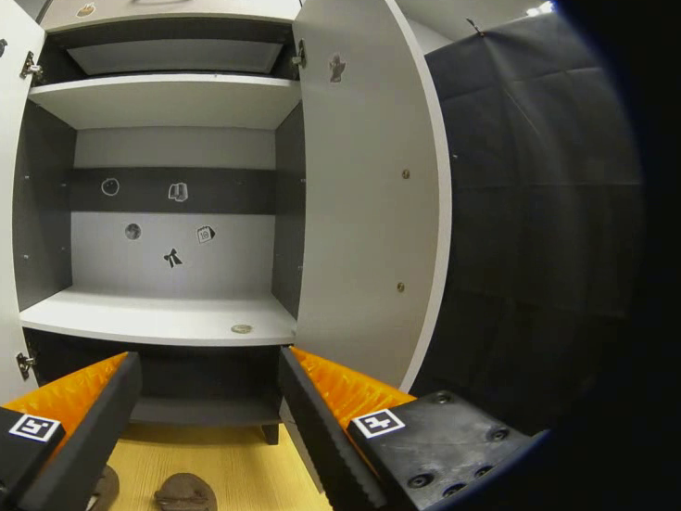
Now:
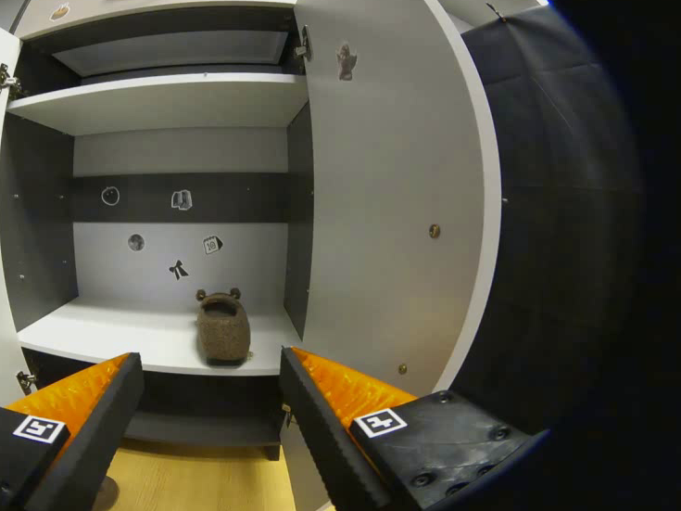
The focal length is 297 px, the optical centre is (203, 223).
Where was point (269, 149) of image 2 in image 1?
[259, 149]
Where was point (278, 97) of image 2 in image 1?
[272, 100]
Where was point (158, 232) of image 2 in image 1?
[155, 221]
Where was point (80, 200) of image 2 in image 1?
[79, 191]
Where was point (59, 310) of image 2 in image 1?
[56, 295]
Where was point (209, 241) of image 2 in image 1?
[203, 231]
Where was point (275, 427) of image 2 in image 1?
[274, 407]
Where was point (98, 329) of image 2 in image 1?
[97, 310]
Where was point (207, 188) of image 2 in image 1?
[201, 182]
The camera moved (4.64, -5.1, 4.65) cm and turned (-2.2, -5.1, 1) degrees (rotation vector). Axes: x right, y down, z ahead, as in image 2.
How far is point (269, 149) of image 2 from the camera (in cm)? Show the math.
Same point in image 1: (259, 149)
Lens distortion: too large to triangulate
Depth by eye ≈ 63.4 cm
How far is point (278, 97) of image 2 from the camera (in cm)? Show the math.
Same point in image 1: (272, 100)
Lens distortion: too large to triangulate
Depth by eye ≈ 40.9 cm
